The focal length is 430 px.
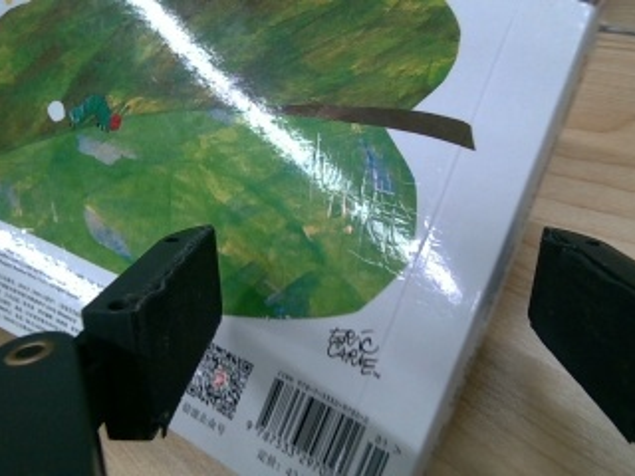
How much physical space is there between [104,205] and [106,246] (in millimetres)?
11

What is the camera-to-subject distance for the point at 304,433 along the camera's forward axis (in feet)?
0.32

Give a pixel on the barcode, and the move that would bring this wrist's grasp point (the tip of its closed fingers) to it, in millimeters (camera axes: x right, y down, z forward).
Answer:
(318, 437), offset (-15, 38, -16)

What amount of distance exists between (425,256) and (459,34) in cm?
5.4

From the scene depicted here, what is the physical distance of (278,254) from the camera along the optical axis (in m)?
0.10

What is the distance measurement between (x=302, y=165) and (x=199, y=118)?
0.03 metres

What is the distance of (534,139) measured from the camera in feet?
0.30

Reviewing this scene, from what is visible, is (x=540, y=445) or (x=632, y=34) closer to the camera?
(x=540, y=445)

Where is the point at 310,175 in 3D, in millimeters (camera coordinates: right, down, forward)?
(-1, -15, 104)

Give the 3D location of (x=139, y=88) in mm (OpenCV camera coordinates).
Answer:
(-46, -39, 115)

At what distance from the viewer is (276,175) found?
0.328 feet

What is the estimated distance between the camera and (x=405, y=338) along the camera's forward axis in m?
0.09

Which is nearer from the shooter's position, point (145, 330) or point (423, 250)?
point (145, 330)

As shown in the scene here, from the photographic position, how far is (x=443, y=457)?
105mm

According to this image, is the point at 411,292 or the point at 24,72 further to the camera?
the point at 24,72

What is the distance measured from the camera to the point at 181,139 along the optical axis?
0.374 ft

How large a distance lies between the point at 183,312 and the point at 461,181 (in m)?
0.06

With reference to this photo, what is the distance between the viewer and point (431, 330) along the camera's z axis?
93 mm
